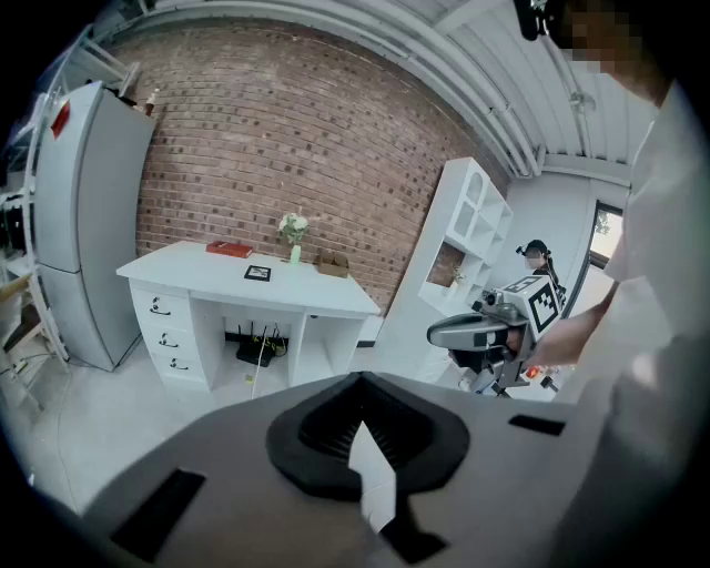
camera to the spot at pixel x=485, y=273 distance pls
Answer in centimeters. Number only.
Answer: 156
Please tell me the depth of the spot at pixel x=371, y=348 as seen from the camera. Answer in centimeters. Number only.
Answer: 173
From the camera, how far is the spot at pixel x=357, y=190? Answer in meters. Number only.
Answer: 1.10
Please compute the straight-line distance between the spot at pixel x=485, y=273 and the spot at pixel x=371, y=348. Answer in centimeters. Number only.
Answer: 150
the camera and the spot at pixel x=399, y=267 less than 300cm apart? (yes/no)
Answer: yes
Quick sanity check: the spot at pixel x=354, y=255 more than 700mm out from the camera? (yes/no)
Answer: yes
